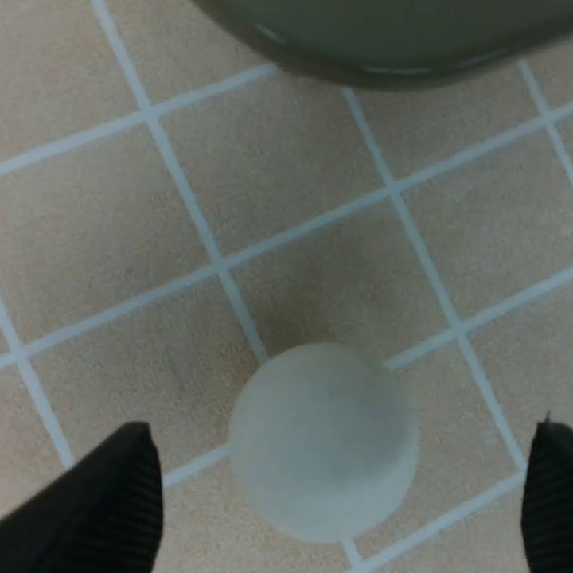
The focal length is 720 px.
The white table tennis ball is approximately 4 cm in width.
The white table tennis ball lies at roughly 14 cm from the camera.
